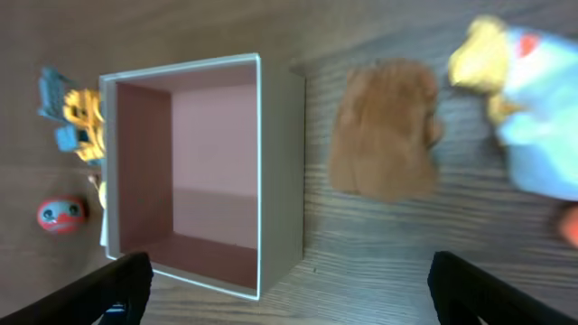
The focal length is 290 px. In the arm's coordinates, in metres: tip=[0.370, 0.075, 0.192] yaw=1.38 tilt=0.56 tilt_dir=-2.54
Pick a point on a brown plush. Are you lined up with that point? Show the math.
Brown plush: at (388, 125)
Spot straight below the gripper: (363, 200)
Gap right in the image ≈ 0.018 m
Gap up in the image ≈ 0.054 m
Image right, in the arm's axes = (cos(yaw), sin(yaw)) = (cos(1.38), sin(1.38)) = (0.190, 0.982)
Image up, in the arm's axes = (-sin(yaw), cos(yaw)) = (-0.982, 0.190)
Move = gap right × image right + gap up × image up = 0.018 × (0.190, 0.982) + 0.054 × (-0.982, 0.190) = (-0.050, 0.028) m
New position = tip + move = (0.370, 0.075) + (-0.050, 0.028) = (0.320, 0.103) m
Distance to move = √((-0.050)² + 0.028²) = 0.057 m
Lined up (within 0.02 m)? 0.057 ≥ 0.02, so no
